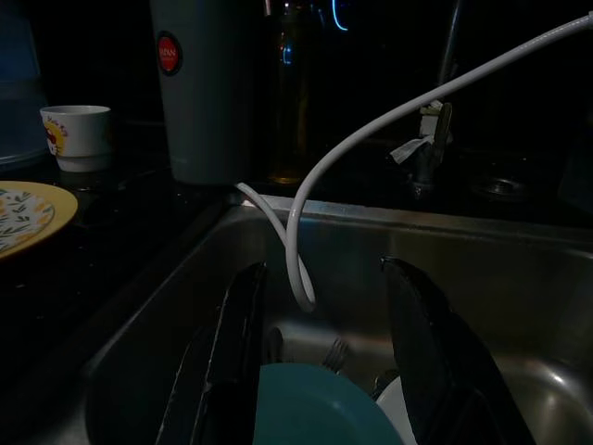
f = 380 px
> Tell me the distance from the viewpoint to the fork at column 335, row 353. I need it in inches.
21.8
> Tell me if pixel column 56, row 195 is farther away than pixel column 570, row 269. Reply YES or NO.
NO
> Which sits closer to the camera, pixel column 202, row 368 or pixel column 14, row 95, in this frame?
pixel column 202, row 368
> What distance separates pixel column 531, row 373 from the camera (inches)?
19.8
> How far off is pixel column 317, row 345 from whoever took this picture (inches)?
22.2
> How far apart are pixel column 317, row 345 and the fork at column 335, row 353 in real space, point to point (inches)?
1.2
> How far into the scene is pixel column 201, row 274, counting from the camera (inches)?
16.6
